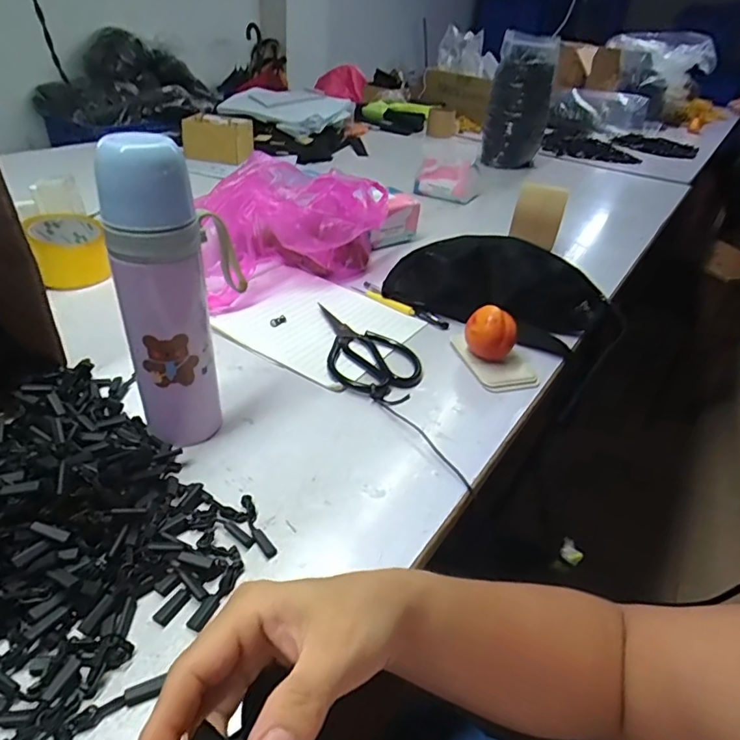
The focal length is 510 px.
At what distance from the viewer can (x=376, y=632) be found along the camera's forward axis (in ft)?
0.723

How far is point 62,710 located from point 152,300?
26.1 centimetres

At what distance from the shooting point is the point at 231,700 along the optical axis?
0.212 m

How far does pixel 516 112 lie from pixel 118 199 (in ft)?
3.975

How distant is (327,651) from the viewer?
7.89 inches

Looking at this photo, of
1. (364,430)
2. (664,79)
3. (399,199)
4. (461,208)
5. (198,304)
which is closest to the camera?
(198,304)

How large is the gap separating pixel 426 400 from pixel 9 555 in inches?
14.26

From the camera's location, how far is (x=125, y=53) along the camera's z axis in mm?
2196

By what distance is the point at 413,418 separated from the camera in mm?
499

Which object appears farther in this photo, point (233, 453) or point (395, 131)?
point (395, 131)

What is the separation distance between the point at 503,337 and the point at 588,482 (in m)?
1.761

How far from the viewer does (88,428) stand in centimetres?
43.5

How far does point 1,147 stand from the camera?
7.305 ft

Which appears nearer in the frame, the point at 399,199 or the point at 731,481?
the point at 399,199

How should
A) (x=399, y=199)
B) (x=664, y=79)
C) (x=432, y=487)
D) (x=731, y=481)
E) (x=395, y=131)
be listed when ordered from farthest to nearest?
(x=664, y=79), (x=731, y=481), (x=395, y=131), (x=399, y=199), (x=432, y=487)

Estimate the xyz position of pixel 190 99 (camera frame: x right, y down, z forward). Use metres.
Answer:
(-0.805, -1.217, 2.300)

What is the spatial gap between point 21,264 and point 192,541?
0.279 metres

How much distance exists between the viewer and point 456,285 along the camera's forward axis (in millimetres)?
651

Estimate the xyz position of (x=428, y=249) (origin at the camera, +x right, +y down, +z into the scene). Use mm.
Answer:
(76, -158, 672)

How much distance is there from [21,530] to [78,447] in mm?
88

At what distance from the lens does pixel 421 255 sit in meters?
0.674

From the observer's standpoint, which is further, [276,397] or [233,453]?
[276,397]

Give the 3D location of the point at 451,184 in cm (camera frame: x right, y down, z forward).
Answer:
(17.2, -39.2, 108.0)
